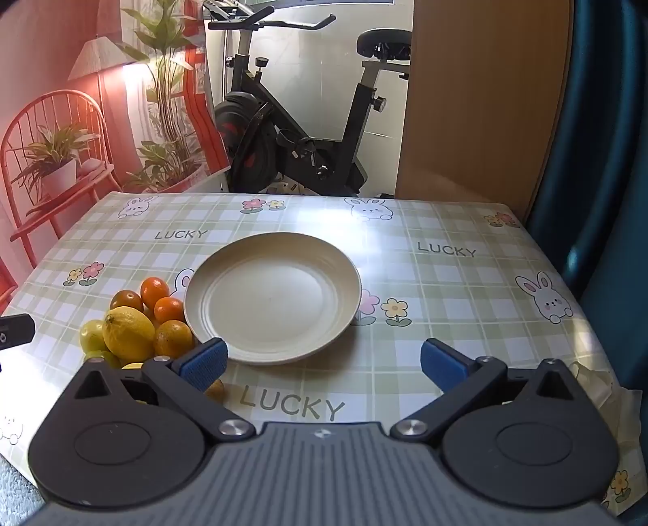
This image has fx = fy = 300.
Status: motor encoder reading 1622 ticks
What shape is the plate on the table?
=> Round
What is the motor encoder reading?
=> 1622 ticks
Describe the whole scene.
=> A table with a green and white checked cloth, decorated with rabbits, flowers and the word LUCKY, holds an empty beige plate and a cluster of fruit. A black exercise bike stands behind it, with a picture of a red chair and plants on the left and a dark blue curtain on the right. A dark gripper with blue tips reaches in from the bottom.
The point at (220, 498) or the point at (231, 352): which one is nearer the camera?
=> The point at (220, 498).
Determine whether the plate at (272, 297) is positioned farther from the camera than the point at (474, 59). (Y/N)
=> N.
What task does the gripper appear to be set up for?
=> It seems to be about to move fruit onto the empty plate.
